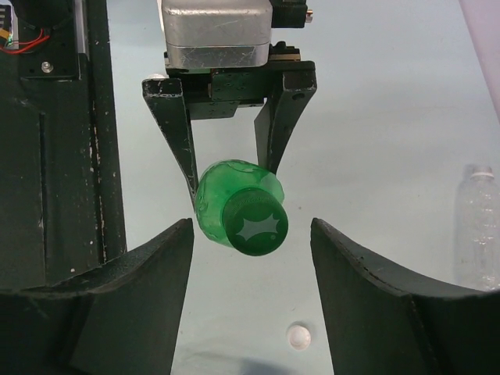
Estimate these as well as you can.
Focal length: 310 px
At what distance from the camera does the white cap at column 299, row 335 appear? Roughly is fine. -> 42 cm
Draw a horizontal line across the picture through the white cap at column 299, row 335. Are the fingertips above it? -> Yes
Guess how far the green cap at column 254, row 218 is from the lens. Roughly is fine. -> 14 cm
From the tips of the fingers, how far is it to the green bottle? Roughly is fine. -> 1 cm
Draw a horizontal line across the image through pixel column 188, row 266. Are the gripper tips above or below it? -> Above
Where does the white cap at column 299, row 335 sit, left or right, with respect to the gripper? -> Right
